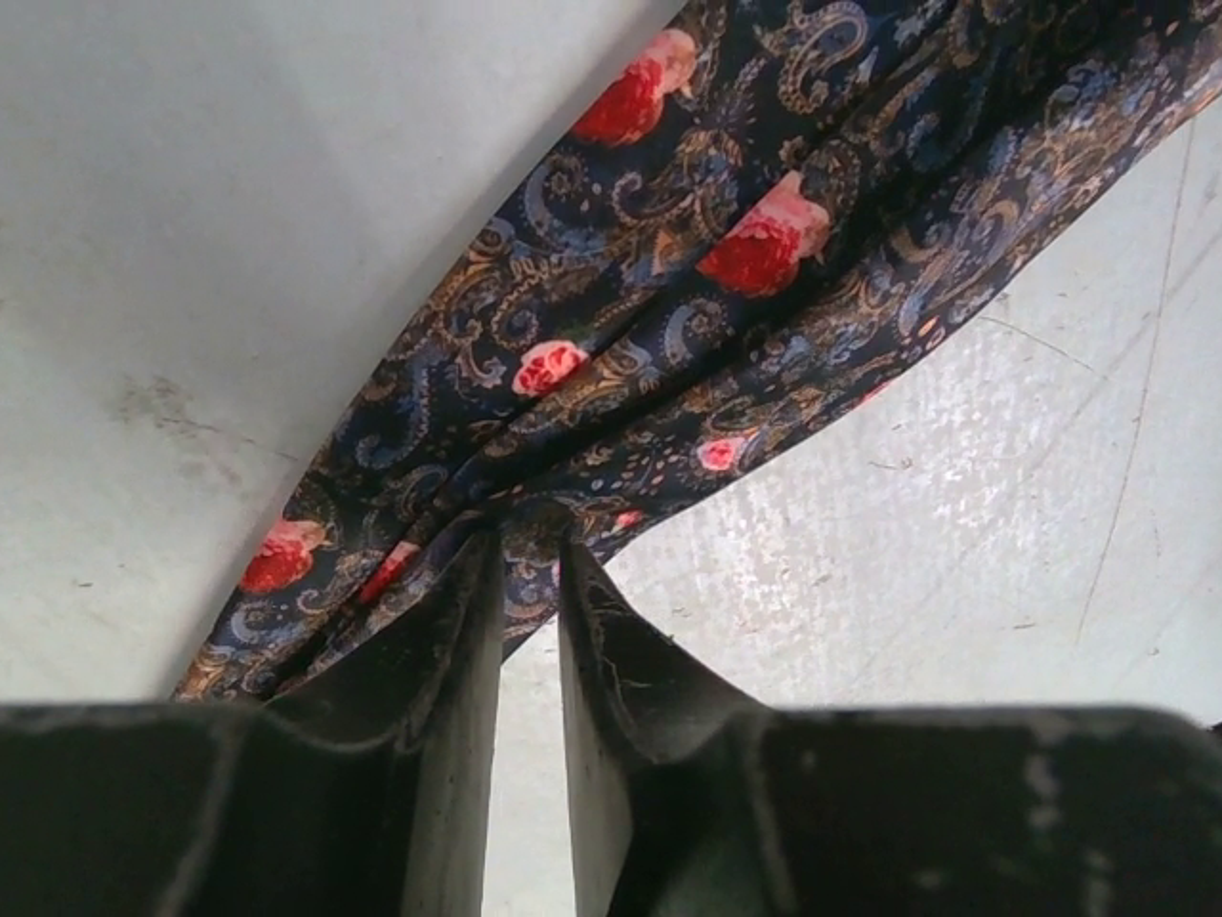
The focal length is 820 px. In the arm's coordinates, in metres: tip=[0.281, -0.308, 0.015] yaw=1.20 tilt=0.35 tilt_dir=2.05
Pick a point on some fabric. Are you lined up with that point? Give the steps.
Fabric: at (833, 157)
Spot straight below the gripper: (519, 557)
Offset right in the picture ≈ 0.046 m
Offset up in the picture ≈ 0.068 m
Picture right, in the arm's axes = (cos(yaw), sin(yaw)) = (cos(1.20), sin(1.20)) = (0.362, 0.932)
Picture up, in the arm's axes = (-sin(yaw), cos(yaw)) = (-0.932, 0.362)
Move = offset right × picture right + offset up × picture up = 0.046 × (0.362, 0.932) + 0.068 × (-0.932, 0.362) = (-0.047, 0.067) m
Goal = tip + move = (0.281, -0.308) + (-0.047, 0.067) = (0.234, -0.241) m
Length of the move = √((-0.047)² + 0.067²) = 0.082 m
Lined up (within 0.02 m)? 0.082 ≥ 0.02, so no
